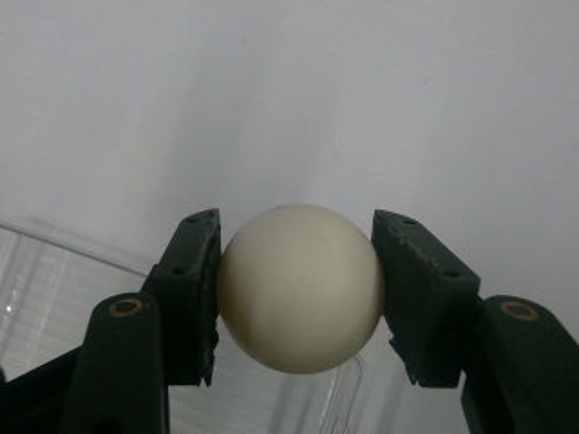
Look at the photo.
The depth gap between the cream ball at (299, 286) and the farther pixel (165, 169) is 20.5 cm.
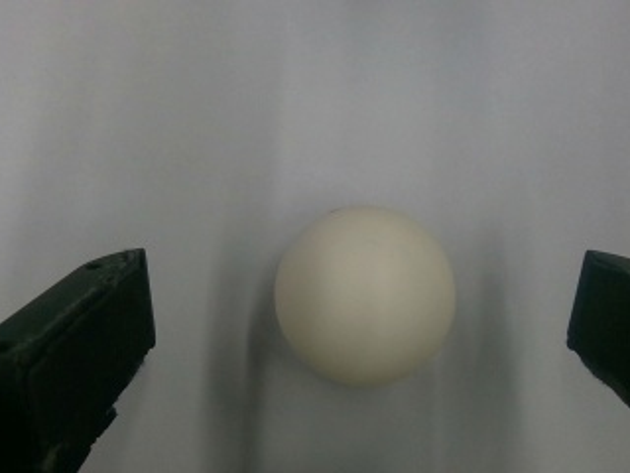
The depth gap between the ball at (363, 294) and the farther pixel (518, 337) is 3.3 cm.
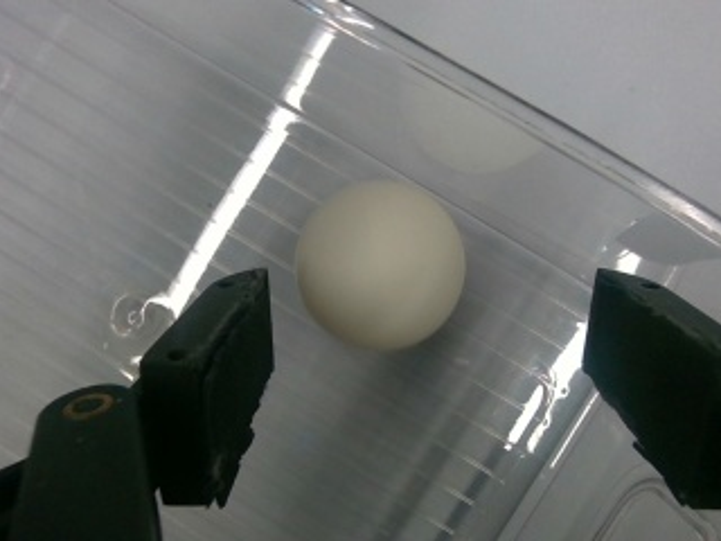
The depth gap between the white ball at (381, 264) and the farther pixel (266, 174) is 3.8 cm.
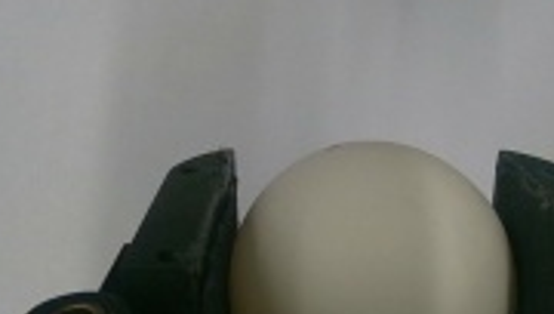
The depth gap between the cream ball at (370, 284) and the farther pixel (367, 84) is 21.8 cm.
